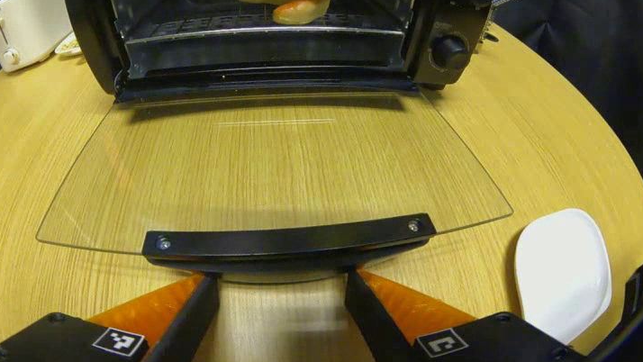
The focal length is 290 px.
Of point column 464, row 240 and point column 212, row 352, the camera is closer to point column 212, row 352.
Measured in 3D, the distance from point column 226, row 226 to point column 459, row 248 is 14cm.
Measured in 3D, the distance from point column 123, row 203 to point column 212, row 352 is 12cm.
Point column 123, row 203 appears at a camera distance of 15cm.
Point column 261, row 212 and point column 425, row 4 are 19cm apart.
